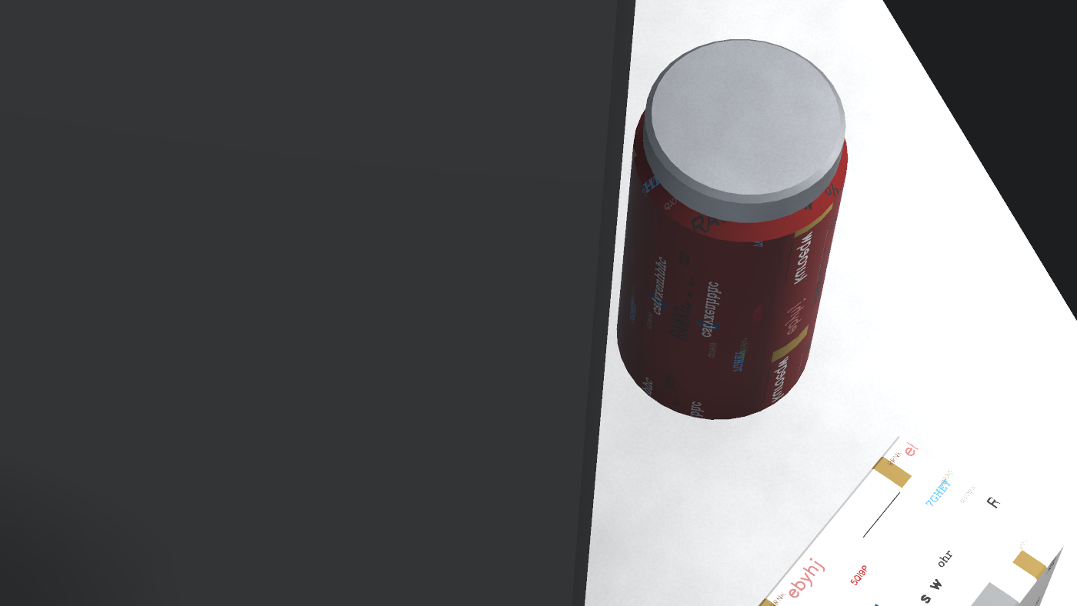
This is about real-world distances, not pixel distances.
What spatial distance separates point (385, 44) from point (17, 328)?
141mm

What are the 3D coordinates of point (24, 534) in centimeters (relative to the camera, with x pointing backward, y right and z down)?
(-71.1, -13.0, 5.8)

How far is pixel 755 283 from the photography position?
0.92m

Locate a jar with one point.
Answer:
(729, 227)

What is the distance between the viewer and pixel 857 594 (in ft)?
2.92

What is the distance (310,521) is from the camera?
0.70 metres

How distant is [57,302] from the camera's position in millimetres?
614

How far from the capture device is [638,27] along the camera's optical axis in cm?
109.4

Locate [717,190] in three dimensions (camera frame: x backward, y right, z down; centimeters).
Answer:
(-88.4, 5.6, -3.5)

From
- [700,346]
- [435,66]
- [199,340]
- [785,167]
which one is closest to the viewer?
[435,66]

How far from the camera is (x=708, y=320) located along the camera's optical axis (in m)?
0.94

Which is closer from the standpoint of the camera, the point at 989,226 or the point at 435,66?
the point at 435,66

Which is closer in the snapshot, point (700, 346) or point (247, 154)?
point (247, 154)

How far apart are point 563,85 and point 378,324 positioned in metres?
0.10

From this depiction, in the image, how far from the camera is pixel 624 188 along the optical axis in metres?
1.05

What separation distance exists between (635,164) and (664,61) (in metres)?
0.18

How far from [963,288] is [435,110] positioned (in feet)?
1.71

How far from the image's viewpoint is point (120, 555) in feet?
2.36
